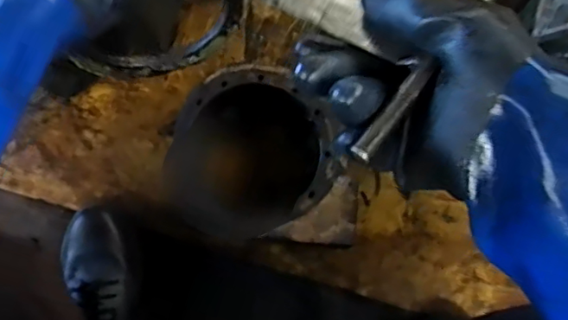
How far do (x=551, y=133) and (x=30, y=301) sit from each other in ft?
1.65

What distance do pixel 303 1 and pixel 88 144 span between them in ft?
1.98

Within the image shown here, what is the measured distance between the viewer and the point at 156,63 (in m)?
0.55

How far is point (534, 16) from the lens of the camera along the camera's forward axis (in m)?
0.69

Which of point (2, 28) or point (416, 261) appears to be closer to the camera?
point (2, 28)

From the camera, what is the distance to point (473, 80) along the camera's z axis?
0.830 feet

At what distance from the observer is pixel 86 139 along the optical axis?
0.84m

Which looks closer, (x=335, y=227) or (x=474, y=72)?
(x=474, y=72)

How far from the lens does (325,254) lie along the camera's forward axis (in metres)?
0.81

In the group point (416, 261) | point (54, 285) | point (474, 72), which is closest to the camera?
point (474, 72)

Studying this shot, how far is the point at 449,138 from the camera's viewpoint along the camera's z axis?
26.5 cm

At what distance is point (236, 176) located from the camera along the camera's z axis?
0.80m

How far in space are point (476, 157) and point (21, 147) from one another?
2.546 ft

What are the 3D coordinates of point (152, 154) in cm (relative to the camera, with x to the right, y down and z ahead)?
(-19.6, -0.8, 84.3)

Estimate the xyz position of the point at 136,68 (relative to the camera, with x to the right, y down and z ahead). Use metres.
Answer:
(-0.141, -0.087, 0.538)

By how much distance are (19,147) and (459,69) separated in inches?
30.47

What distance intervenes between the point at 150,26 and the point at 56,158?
243mm

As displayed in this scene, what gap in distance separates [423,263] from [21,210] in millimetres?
599

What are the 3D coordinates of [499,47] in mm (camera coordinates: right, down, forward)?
(94, -49, 247)

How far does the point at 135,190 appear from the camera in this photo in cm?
80.3

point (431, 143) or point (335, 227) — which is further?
point (335, 227)

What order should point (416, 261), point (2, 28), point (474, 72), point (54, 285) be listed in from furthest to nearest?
point (416, 261), point (54, 285), point (2, 28), point (474, 72)

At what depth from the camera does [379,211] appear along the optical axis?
821mm
